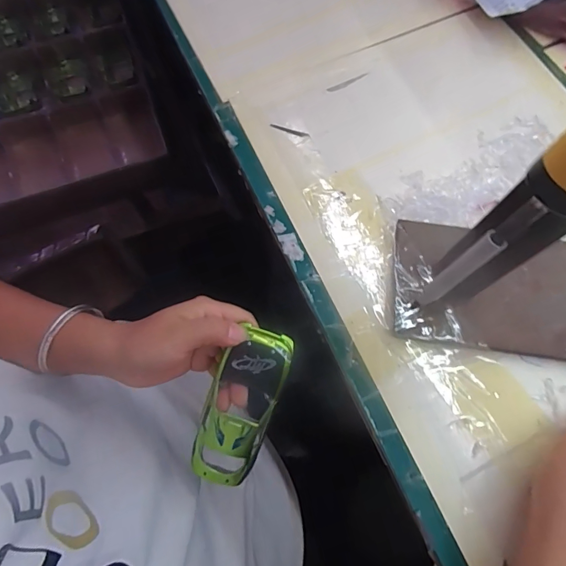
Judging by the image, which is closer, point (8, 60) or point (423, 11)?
point (423, 11)

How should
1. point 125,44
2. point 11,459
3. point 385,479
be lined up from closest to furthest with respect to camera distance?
point 11,459 < point 385,479 < point 125,44

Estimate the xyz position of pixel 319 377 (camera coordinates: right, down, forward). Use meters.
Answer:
(0.070, 0.172, 0.781)

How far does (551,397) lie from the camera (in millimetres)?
313

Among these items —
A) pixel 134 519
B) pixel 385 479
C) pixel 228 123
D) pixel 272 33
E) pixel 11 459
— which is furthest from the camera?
pixel 385 479

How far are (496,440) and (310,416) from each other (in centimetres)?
46.8

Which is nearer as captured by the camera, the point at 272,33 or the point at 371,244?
the point at 371,244

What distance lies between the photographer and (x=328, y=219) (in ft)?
1.20

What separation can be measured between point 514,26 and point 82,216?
0.68m

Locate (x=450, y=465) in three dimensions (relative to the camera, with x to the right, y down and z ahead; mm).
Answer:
(119, 128, 303)

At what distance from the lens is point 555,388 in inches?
12.34

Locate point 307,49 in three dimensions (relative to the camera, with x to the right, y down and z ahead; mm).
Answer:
(27, -257, 427)

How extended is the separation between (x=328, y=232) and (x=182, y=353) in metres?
0.16

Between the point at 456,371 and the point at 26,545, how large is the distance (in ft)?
0.96

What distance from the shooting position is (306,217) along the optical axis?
1.205 feet

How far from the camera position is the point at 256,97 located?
0.41m

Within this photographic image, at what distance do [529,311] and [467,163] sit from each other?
146mm

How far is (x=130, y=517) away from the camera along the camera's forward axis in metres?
0.31

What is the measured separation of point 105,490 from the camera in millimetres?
312

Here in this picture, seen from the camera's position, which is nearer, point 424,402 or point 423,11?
point 424,402

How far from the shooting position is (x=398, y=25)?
430 millimetres

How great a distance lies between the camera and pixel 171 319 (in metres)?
0.31

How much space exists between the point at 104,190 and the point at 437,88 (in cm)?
51.1
